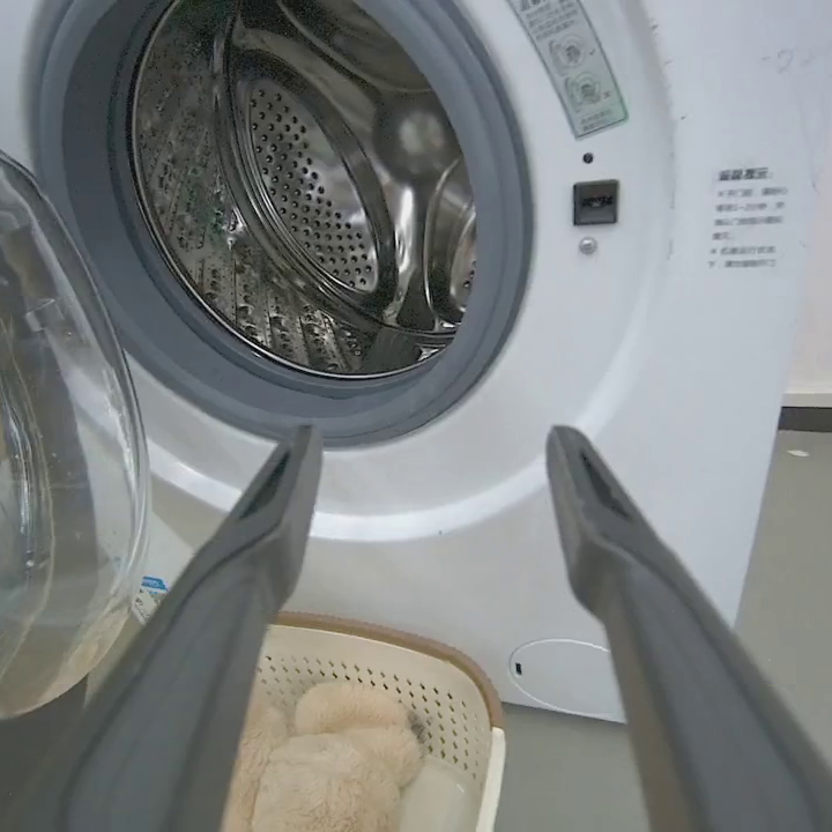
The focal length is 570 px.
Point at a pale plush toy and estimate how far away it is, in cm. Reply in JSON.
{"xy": [336, 772], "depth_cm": 41.9}
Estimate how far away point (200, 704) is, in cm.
6.4
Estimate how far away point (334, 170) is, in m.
0.706
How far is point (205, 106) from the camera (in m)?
0.670
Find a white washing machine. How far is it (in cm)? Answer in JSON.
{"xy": [439, 209], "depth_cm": 68.6}
